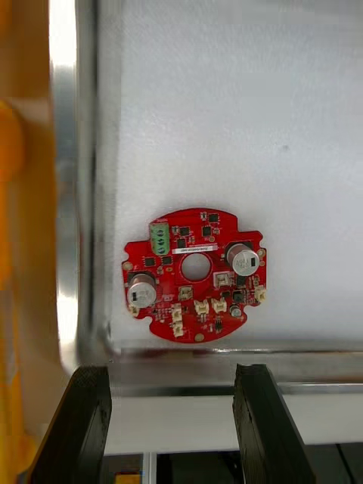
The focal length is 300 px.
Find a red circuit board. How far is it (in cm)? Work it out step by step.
Pixel: (175, 299)
Endpoints: (123, 276), (265, 276)
Span in pixels = 265 - 123 = 142 px
Actual span ≈ 9.1 cm
Depth = focal length × actual span / span in pixels = 300 × 9.1 / 142 = 19.2 cm
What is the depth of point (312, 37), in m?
0.152
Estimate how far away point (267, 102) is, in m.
0.162
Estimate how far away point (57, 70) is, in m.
0.122
